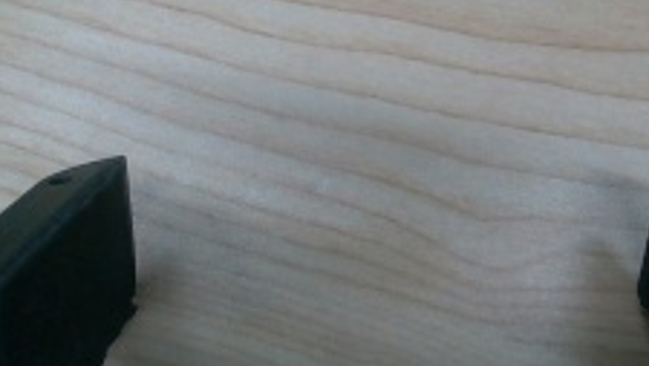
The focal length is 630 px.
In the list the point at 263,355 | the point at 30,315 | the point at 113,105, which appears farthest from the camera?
the point at 113,105

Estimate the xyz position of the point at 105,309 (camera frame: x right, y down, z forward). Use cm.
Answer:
(-2.8, 1.6, 8.1)

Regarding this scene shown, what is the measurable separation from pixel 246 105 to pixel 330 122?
0.053 ft

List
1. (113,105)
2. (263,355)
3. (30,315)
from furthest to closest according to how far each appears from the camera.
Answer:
(113,105)
(263,355)
(30,315)

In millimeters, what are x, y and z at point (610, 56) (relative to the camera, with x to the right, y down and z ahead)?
(56, -25, 121)

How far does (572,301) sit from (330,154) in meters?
0.047

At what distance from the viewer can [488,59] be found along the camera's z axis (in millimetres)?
121

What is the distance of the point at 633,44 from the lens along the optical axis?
4.82 inches

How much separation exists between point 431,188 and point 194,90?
48 millimetres

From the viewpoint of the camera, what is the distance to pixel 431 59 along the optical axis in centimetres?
12.1

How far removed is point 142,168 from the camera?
111 millimetres

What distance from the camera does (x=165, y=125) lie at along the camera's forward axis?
11.5 centimetres

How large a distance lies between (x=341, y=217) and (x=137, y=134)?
1.61 inches

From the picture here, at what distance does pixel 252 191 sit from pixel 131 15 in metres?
0.048

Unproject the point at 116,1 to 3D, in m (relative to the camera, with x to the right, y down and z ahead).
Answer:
(-0.043, -0.038, 0.129)

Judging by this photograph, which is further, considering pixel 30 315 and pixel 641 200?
pixel 641 200

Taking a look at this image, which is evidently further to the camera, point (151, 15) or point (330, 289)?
point (151, 15)

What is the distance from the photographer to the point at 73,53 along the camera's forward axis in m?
0.123

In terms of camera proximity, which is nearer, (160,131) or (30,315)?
(30,315)

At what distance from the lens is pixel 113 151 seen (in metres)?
0.113

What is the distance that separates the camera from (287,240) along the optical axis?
4.15 inches

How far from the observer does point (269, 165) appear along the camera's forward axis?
11.2 centimetres
